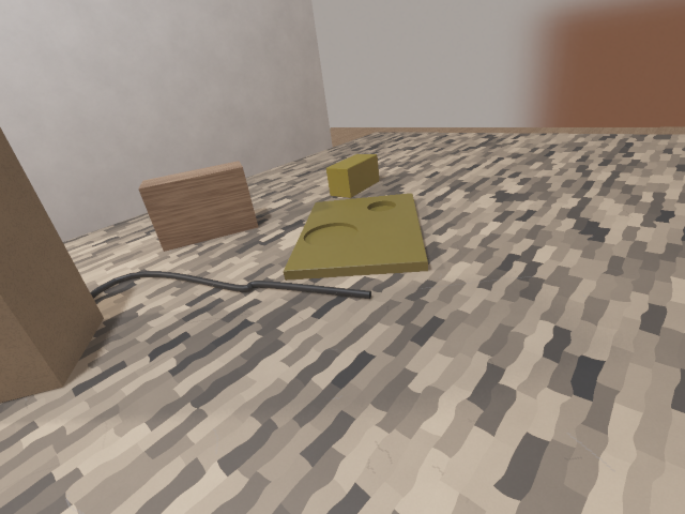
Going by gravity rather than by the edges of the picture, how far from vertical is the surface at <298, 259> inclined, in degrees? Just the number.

90

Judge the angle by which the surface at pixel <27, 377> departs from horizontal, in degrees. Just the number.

90

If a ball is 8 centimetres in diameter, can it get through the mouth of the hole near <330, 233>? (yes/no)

No.

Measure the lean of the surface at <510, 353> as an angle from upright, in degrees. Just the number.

90

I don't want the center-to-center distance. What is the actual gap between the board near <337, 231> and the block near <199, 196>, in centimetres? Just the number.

6

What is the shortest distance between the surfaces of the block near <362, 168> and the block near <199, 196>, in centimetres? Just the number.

11

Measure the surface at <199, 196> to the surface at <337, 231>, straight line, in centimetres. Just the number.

15

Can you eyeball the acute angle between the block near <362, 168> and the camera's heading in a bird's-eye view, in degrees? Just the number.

40

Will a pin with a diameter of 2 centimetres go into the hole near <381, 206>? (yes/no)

Yes.

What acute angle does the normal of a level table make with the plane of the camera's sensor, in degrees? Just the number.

27

